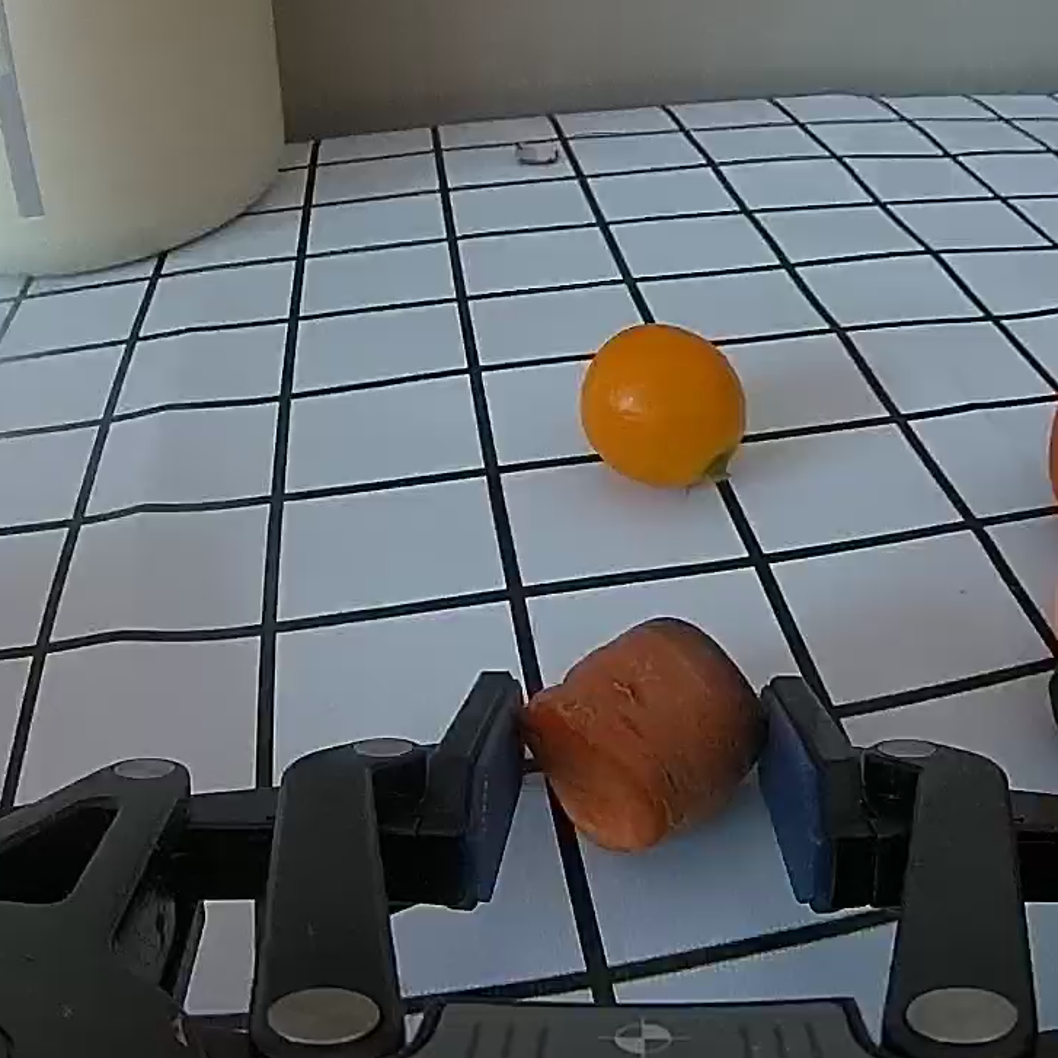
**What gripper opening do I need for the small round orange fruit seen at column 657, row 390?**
3.3 centimeters.

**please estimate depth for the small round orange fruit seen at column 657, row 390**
21.6 centimeters.

